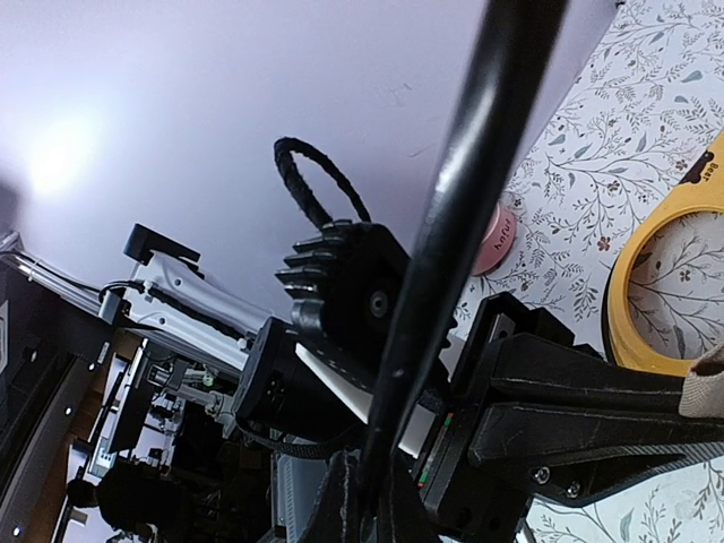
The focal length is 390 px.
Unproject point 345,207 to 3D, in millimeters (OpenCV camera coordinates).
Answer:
(-30, -103, 632)

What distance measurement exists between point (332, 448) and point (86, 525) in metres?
3.249

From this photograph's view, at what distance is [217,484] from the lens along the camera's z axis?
9.665 feet

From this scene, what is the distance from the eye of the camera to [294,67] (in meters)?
0.514

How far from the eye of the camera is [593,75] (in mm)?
470

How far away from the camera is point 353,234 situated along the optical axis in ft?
0.321

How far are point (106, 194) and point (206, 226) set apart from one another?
0.632 feet

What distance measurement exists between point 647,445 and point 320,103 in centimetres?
57.5

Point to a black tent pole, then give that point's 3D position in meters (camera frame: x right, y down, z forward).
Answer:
[459, 215], at (0.011, -0.006, 0.042)

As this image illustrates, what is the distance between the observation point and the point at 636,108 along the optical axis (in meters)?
0.377

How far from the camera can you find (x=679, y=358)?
0.242 m

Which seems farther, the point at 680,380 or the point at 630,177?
the point at 630,177

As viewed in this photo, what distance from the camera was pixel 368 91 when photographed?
1.795 ft

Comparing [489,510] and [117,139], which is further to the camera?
[117,139]

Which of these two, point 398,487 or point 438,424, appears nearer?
point 398,487

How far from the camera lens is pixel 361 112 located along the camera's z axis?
1.843ft

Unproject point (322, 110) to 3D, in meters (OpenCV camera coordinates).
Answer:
(-0.062, -0.243, 0.552)

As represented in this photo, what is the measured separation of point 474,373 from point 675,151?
1.251 ft
